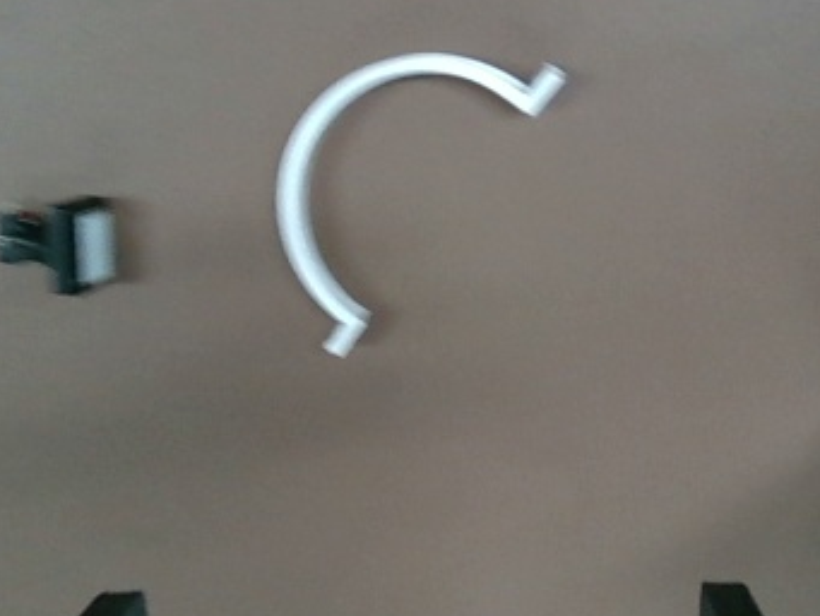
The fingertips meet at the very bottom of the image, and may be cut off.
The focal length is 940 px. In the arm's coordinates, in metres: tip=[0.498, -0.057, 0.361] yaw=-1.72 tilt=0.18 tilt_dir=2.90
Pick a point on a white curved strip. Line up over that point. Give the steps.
White curved strip: pixel (532, 97)
Where the gripper would land: (479, 192)
Error right in the picture ≈ 0.029 m
Error up in the picture ≈ 0.053 m
Picture right, in the arm's axes = (cos(yaw), sin(yaw)) = (cos(-1.72), sin(-1.72)) = (-0.149, -0.989)
Picture up, in the arm's axes = (-sin(yaw), cos(yaw)) = (0.989, -0.149)
Move = error right × picture right + error up × picture up = 0.029 × (-0.149, -0.989) + 0.053 × (0.989, -0.149) = (0.048, -0.037) m
New position = tip + move = (0.498, -0.057) + (0.048, -0.037) = (0.546, -0.094) m
Length of the move = √(0.048² + (-0.037)²) = 0.061 m
Lined up before the move (within 0.02 m)? 0.061 ≥ 0.02, so no
